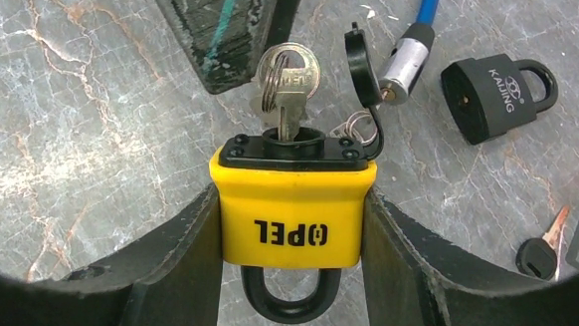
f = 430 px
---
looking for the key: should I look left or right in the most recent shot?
right

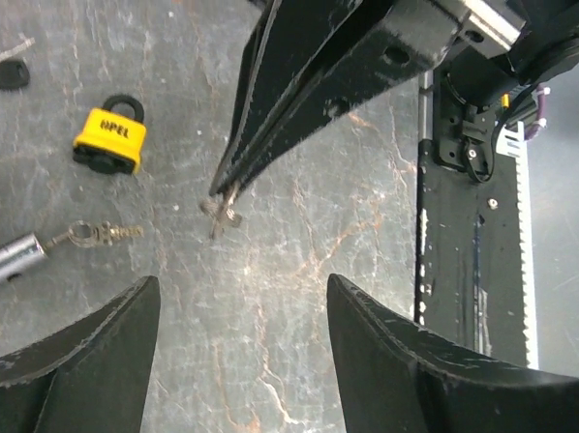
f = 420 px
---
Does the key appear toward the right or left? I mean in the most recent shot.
left

